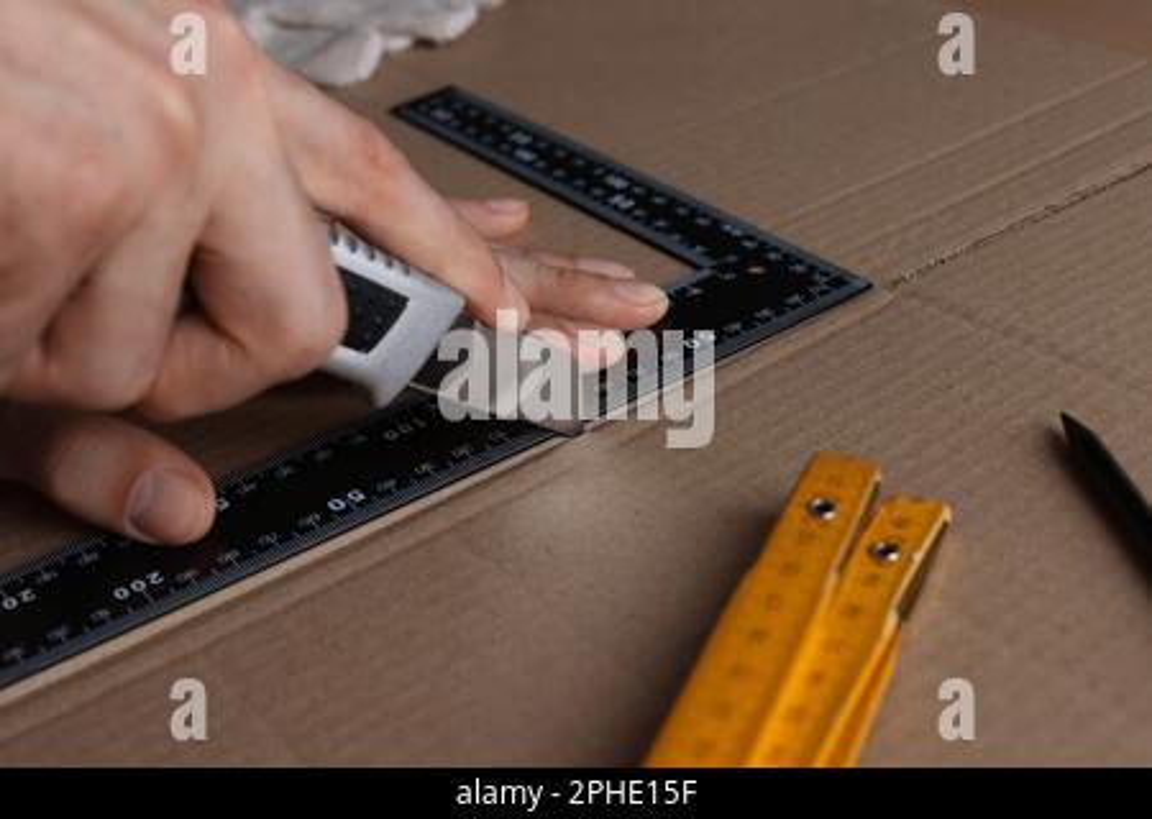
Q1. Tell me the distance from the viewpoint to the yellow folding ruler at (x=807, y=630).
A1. 56.8 cm.

